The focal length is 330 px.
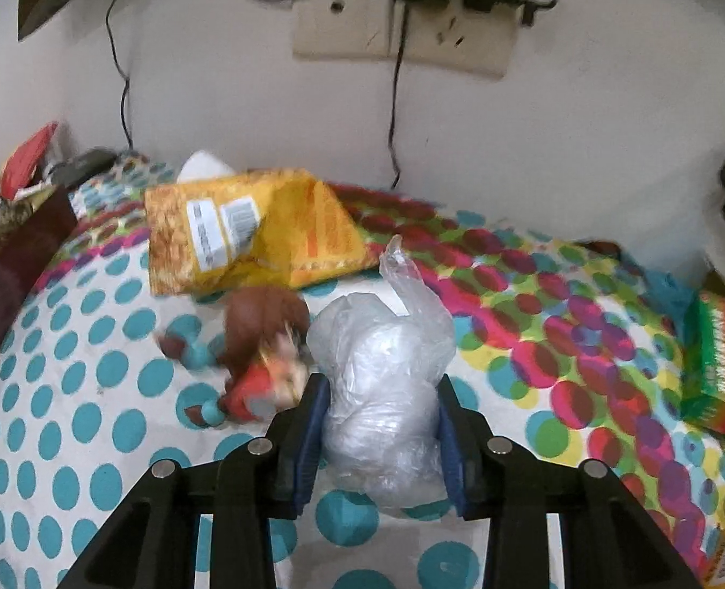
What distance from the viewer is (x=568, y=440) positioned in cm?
12.4

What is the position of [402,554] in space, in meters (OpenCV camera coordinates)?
(0.014, 0.098, 0.095)

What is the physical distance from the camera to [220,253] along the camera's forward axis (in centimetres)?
14.6

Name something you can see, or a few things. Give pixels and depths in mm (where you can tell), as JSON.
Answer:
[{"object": "clear plastic bag", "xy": [385, 375]}, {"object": "dotted cloth", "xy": [111, 418], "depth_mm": 127}]

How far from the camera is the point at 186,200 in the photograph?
0.525 ft

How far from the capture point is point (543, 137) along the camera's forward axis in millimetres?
197

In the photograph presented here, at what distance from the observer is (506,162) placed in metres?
0.223

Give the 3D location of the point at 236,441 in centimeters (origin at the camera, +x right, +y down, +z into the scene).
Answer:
(-5.6, 6.4, 12.7)

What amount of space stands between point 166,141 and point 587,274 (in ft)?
1.569

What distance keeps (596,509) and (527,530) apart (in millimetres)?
19

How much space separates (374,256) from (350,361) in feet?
0.324

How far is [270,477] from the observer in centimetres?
7.0

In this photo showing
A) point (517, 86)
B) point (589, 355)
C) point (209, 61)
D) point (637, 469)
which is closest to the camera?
point (637, 469)

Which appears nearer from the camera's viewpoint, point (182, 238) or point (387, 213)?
point (182, 238)

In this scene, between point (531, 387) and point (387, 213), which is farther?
point (387, 213)

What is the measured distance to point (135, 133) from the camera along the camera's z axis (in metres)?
0.348

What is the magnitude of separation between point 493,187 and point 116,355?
293 millimetres

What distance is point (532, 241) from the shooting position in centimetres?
23.3
